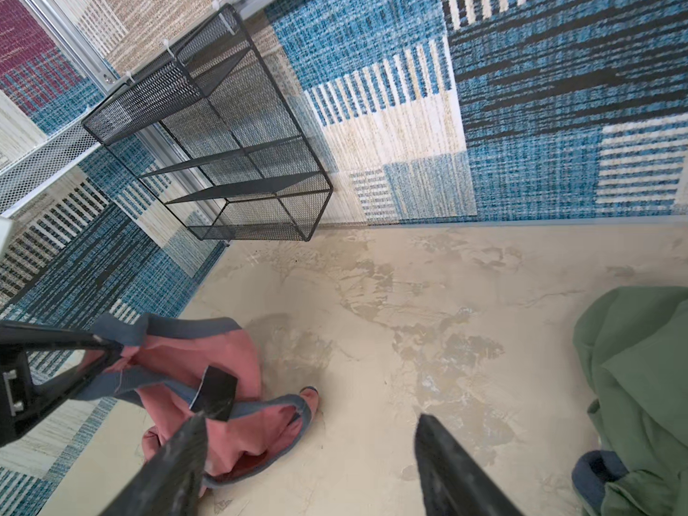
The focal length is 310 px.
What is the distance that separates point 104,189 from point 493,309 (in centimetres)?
75.0

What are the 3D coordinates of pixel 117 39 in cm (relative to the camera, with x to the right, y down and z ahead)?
(-41.3, -37.3, 52.9)

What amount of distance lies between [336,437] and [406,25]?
0.47m

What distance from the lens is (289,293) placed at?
22.89 inches

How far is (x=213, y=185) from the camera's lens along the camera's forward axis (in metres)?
0.71

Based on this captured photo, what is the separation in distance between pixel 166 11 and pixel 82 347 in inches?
19.39

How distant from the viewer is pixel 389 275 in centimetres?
51.2

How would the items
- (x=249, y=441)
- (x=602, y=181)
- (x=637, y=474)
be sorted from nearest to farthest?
(x=637, y=474)
(x=249, y=441)
(x=602, y=181)

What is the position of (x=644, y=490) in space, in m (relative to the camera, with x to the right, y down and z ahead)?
(0.198, 0.145, 0.234)

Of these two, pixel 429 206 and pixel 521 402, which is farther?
pixel 429 206

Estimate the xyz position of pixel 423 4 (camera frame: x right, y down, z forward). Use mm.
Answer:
(85, -263, 361)

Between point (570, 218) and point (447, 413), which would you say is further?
point (570, 218)

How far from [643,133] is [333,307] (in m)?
0.42

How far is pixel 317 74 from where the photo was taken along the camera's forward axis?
1.510ft

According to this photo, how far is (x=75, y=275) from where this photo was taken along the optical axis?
58.1 cm

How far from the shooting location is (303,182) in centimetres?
60.4

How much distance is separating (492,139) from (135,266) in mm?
734

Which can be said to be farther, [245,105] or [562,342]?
[245,105]

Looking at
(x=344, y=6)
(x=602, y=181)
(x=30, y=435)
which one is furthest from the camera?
(x=30, y=435)

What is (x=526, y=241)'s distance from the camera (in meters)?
0.46

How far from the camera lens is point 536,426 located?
321 mm

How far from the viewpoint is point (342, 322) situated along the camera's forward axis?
49.0 centimetres

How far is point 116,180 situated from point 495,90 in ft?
2.36
